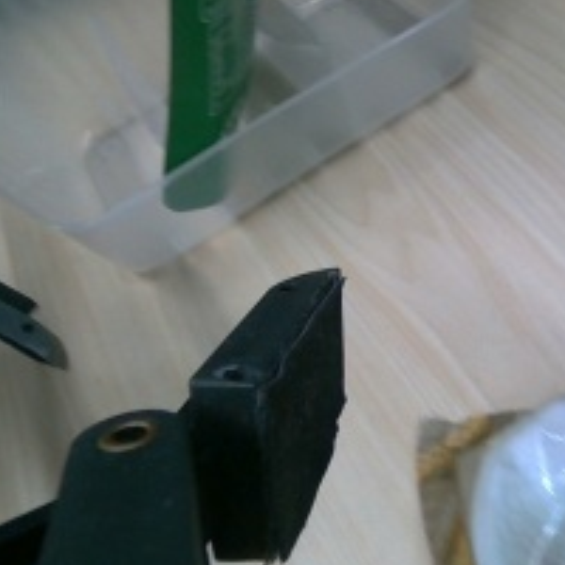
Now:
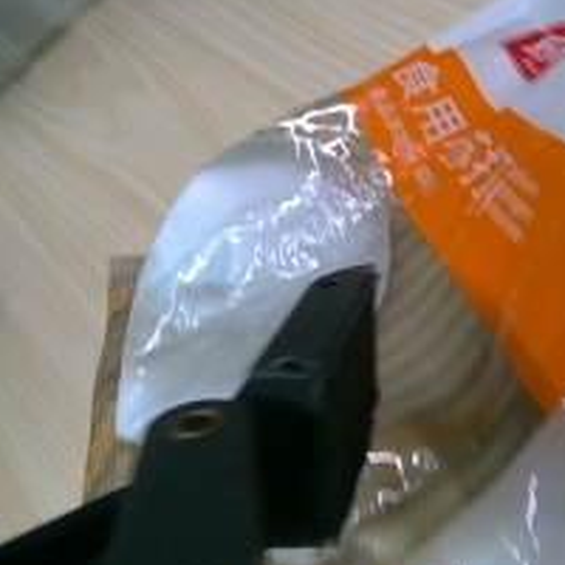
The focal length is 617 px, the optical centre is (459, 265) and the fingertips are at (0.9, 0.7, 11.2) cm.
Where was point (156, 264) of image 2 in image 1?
[528, 485]
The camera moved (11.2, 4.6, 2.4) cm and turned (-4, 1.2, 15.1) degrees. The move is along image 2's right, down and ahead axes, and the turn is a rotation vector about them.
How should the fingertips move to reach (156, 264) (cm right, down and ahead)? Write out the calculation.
Same point in image 1: (528, 485)
Lens distortion: small
With the camera's turn undone = (528, 485) rotated by (4, -1.2, -15.1) degrees = (562, 414)
Disparity in x = 562 − 156 = 406 px
Pixels from centre = 562 − 459 = 103 px
Depth = (focal length × move right − pixels from centre × move ahead) ÷ disparity = (617 × 11.2 − 103 × 2.4) ÷ 406 = (6910.4 − 247.2) ÷ 406 = 6663.2 ÷ 406 = 16.4 cm
Right of the camera = (x − centre x) × depth ÷ focal length = (156 − 459) × 16.4 ÷ 617 = -8.1 cm
Down from the camera = (y − centre y) × depth ÷ focal length = (264 − 265) × 16.4 ÷ 617 = 0.0 cm
Offset = (right, down, depth) − fingertips = (-8.1, 0.0, 16.4) − (0.9, 0.7, 11.2) = (-9.0, -0.7, 5.2) cm
Between the fingers? no
